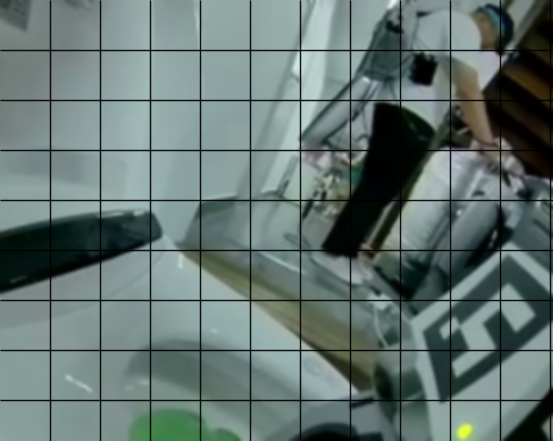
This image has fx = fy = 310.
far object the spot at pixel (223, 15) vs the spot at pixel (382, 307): The spot at pixel (382, 307).
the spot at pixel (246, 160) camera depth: 2.07 m.
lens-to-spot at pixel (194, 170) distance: 1.22 m.
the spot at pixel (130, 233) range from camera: 0.32 m.
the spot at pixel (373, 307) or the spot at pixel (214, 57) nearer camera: The spot at pixel (214, 57).
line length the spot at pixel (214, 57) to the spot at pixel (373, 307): 1.14 m.
